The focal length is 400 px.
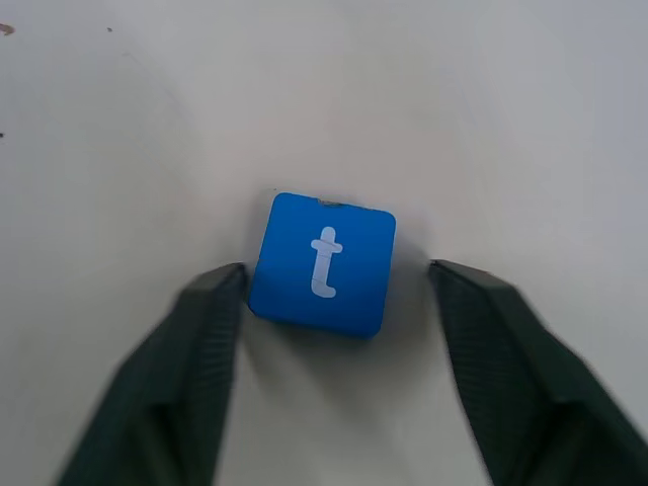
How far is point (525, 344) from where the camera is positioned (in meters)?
0.065

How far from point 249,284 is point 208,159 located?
4.3cm

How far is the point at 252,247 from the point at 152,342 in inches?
1.96

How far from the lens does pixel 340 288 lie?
0.322ft

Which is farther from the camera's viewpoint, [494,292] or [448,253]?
[448,253]

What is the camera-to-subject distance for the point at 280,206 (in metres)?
0.104

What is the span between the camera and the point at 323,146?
12.7 cm

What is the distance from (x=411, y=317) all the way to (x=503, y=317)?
4.0 centimetres

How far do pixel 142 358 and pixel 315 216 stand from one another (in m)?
0.053

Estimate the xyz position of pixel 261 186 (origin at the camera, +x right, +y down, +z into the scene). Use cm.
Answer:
(-1.7, -1.7, 12.2)

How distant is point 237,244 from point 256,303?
24 millimetres

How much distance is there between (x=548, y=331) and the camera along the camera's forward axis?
2.64 inches

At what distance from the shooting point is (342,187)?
121mm

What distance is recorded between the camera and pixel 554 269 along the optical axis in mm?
115

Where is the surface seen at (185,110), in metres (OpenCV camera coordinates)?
(-0.044, -0.043, 0.131)

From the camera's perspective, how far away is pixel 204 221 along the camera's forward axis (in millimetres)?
118

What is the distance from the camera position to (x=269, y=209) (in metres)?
0.119

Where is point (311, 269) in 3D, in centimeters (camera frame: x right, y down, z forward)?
(-0.2, 0.7, 10.0)

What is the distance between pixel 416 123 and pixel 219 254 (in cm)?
7.6

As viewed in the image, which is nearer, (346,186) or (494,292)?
(494,292)
